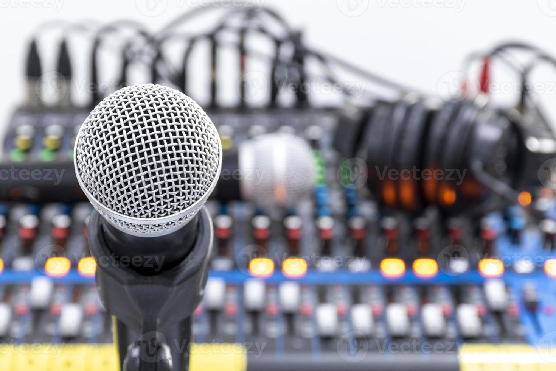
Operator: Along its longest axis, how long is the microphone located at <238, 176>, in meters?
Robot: 0.174 m
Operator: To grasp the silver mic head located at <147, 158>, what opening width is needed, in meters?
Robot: 0.051 m
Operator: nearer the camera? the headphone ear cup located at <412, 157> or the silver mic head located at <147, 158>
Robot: the silver mic head
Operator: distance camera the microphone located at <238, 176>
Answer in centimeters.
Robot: 58.5 cm
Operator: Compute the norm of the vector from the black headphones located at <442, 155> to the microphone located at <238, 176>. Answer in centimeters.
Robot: 11.2 cm
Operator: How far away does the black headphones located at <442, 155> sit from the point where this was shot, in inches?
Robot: 22.3 in
